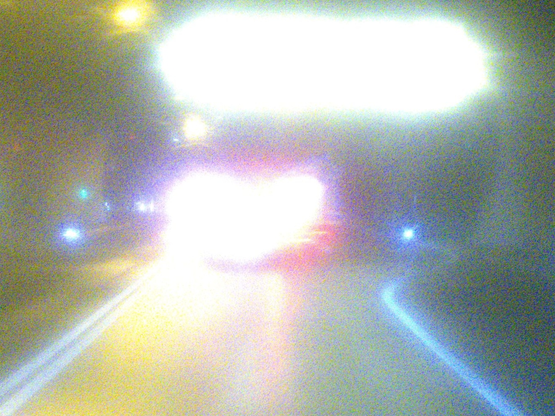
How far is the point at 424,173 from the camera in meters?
38.0

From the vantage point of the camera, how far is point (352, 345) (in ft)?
124

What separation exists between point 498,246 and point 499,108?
3.59 m

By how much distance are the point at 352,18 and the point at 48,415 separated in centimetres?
2906

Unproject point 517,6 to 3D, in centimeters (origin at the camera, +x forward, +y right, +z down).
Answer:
(3734, 623, -519)

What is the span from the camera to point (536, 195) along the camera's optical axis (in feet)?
124

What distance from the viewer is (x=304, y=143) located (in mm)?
38032

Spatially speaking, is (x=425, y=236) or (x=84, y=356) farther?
(x=425, y=236)

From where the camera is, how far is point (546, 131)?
3771 centimetres

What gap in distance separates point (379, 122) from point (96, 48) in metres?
7.66

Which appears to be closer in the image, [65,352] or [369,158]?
[65,352]

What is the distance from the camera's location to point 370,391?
37.9 meters

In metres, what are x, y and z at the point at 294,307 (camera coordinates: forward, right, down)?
(37.99, 0.44, 2.60)

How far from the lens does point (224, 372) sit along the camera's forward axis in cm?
3800

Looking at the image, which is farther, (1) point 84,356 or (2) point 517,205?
(2) point 517,205

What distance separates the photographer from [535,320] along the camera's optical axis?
3752 centimetres

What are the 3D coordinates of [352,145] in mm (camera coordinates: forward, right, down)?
(38066, 1984, -1642)

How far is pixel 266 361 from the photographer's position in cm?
3779

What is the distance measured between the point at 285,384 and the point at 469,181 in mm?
7187

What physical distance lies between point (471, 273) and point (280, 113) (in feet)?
21.5

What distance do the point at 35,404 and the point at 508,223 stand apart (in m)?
28.5
